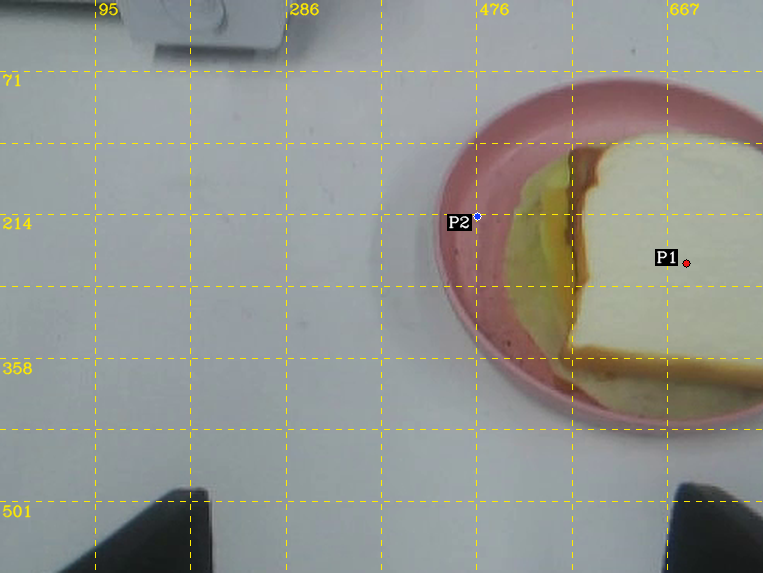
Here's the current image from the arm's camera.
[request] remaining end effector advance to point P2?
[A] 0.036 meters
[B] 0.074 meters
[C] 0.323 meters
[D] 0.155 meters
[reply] [C] 0.323 meters
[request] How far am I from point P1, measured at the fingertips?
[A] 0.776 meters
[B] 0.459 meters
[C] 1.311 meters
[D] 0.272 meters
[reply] [D] 0.272 meters
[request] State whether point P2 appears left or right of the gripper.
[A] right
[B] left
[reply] [A] right
